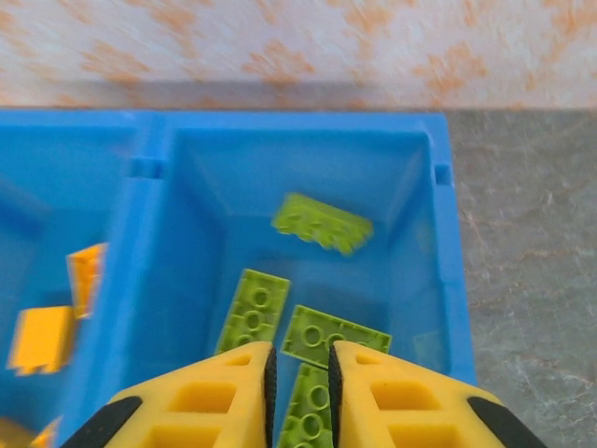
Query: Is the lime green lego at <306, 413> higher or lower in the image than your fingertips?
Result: lower
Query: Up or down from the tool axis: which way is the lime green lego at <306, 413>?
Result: down
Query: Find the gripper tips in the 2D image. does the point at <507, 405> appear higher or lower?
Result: lower
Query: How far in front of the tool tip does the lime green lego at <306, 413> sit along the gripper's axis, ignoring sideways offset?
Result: 7.5 cm
